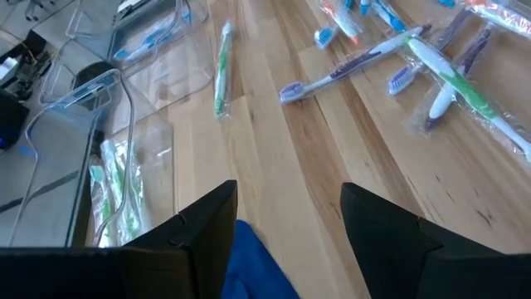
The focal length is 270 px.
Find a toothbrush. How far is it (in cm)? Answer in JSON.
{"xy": [295, 91], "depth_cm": 33.0}
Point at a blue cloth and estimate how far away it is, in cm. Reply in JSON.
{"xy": [257, 281], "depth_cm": 24.8}
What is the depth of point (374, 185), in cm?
24.7
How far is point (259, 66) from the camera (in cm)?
39.1
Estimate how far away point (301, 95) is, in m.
0.330
